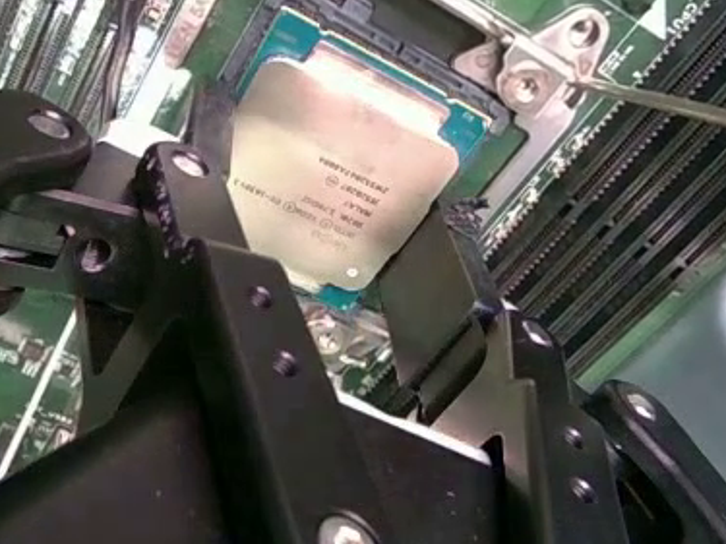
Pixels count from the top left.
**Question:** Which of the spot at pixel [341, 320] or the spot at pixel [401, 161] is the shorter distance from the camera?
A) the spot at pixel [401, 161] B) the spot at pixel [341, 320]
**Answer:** A

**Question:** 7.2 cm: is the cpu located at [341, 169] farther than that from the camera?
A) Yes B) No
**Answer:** A

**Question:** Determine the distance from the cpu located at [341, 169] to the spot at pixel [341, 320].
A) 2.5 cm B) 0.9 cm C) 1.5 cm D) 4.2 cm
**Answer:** D

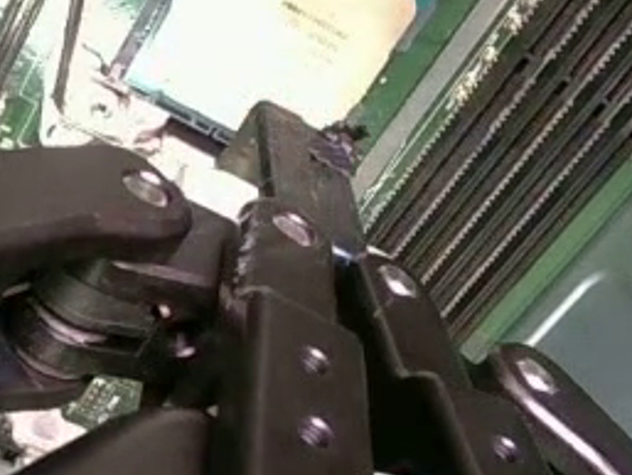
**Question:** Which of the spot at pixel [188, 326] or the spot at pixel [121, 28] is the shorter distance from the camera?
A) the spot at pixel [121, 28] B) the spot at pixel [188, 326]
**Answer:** B

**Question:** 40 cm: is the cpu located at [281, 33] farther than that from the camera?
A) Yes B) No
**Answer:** B

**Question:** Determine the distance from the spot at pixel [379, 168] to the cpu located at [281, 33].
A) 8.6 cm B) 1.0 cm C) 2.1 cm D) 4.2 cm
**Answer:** D

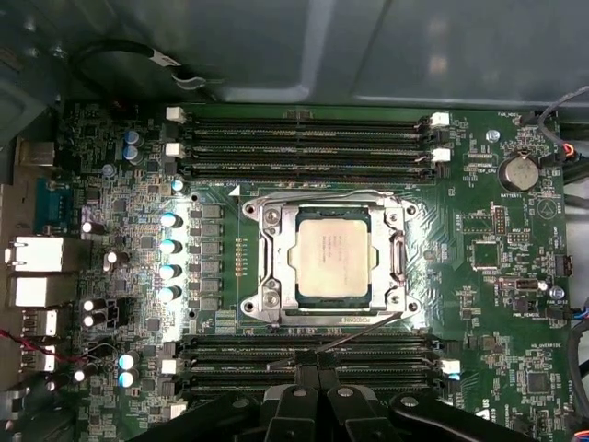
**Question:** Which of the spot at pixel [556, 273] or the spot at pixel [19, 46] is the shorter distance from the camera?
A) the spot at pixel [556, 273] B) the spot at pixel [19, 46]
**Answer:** B

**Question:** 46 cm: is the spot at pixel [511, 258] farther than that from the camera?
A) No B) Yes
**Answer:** A

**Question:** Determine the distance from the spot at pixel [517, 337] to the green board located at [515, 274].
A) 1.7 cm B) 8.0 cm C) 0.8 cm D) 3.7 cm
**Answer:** D

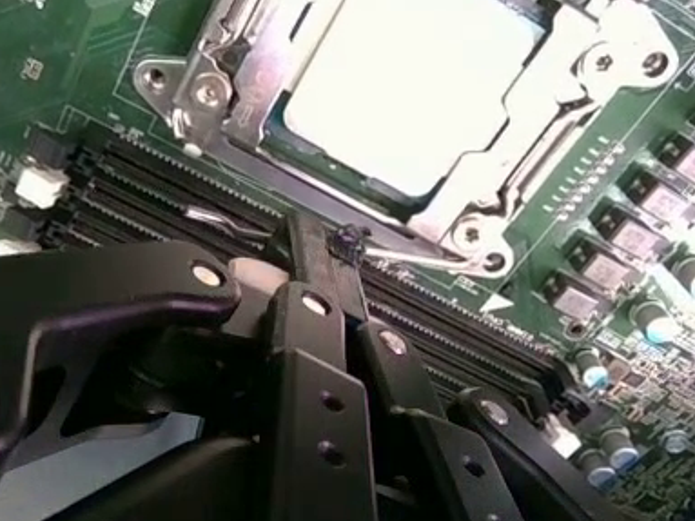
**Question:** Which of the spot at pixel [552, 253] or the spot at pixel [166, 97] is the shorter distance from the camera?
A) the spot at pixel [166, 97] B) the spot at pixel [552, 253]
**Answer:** A

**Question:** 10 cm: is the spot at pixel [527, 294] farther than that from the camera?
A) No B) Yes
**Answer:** B

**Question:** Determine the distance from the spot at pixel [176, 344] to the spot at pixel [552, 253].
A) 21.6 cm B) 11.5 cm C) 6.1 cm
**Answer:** B

